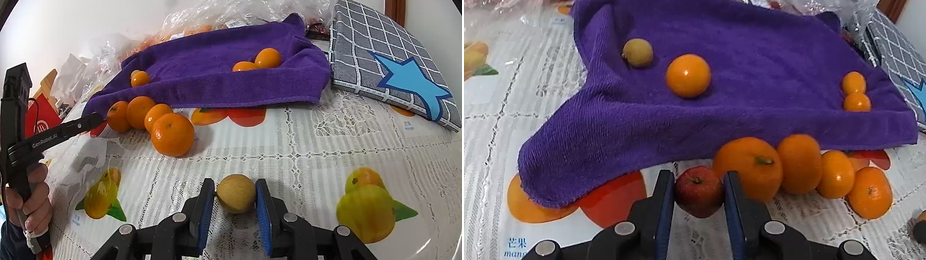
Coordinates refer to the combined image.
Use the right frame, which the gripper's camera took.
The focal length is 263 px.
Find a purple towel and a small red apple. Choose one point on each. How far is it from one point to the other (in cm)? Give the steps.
Purple towel: at (745, 54), depth ≈ 28.5 cm
Small red apple: at (699, 190), depth ≈ 11.0 cm
Difference in the image plane ≈ 11.0 cm
Depth difference = 28.5 - 11.0 = 17.5 cm
Straight-line distance = √(difference in the image plane² + depth difference²) = √(11.0² + 17.5²) = 20.7 cm
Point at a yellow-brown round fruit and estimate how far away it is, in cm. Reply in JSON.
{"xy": [638, 52], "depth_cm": 20.7}
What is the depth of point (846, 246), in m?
0.063
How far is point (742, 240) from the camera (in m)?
0.071
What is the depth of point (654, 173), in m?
0.155
